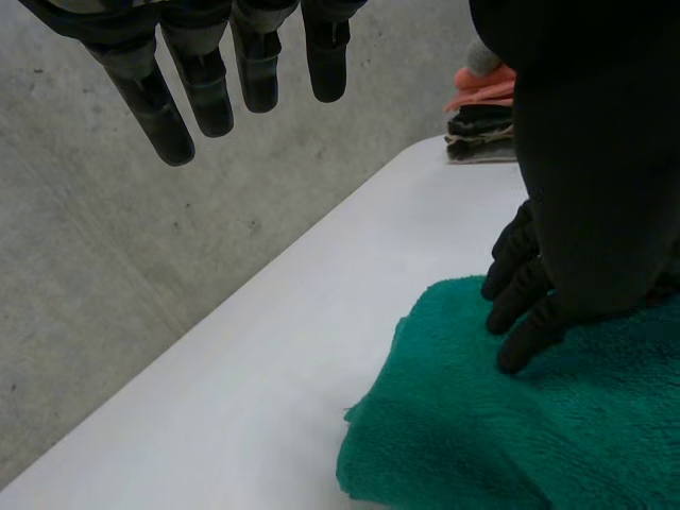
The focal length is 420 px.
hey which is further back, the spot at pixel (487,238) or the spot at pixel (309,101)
spot at pixel (309,101)
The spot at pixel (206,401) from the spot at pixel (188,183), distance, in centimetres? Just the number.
37.7
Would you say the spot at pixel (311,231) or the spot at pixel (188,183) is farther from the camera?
spot at pixel (311,231)
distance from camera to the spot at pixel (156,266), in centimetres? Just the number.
66.6
